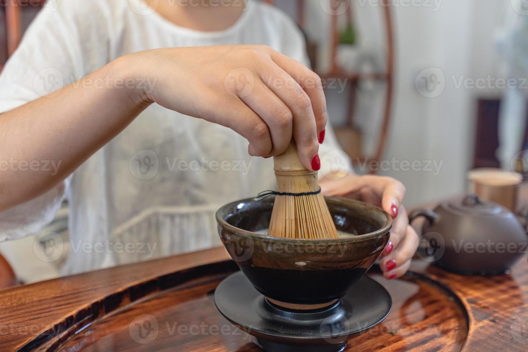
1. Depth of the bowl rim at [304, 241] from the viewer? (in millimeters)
435 millimeters
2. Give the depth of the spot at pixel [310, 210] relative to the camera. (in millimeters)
501 millimeters
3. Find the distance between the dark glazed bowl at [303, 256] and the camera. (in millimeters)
439 millimeters
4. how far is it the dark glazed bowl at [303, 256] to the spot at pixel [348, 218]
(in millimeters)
112 millimeters
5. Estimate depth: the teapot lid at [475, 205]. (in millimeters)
619 millimeters
